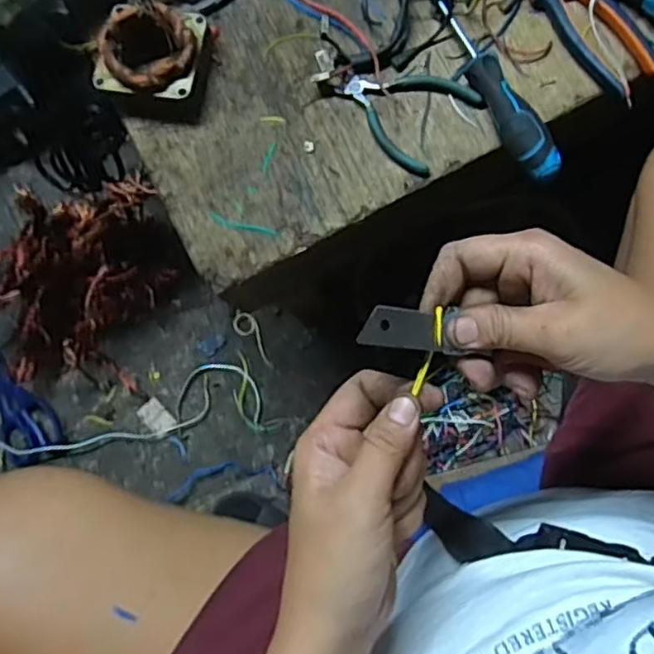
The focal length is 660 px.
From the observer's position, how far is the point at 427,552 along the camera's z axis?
473 mm

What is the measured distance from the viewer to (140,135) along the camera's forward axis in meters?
0.545

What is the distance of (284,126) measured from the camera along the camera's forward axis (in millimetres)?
535

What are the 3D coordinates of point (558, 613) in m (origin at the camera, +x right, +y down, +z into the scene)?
(0.112, 0.136, 0.318)

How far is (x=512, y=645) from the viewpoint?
31.3cm

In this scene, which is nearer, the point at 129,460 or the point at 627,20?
the point at 627,20

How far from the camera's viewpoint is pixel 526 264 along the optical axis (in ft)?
0.980

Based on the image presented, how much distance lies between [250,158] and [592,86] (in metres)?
0.285

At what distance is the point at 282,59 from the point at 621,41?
283 millimetres

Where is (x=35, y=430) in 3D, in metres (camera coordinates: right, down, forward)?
(-0.336, 0.116, 0.855)

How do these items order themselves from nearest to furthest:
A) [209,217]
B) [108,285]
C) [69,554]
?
1. [69,554]
2. [209,217]
3. [108,285]

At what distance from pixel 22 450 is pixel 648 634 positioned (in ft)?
2.532

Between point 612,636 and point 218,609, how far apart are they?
302 mm

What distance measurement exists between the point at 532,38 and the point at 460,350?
34.3 cm

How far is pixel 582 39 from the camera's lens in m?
0.495

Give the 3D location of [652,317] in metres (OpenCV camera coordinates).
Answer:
(0.149, -0.004, 0.285)

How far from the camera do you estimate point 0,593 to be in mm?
468

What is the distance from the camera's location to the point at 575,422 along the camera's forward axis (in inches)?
20.60

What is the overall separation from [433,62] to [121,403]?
1.856 feet

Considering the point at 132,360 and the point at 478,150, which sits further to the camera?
the point at 132,360

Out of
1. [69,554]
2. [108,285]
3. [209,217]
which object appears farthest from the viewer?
[108,285]

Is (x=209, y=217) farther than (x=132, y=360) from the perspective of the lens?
No

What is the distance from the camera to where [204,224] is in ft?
1.742
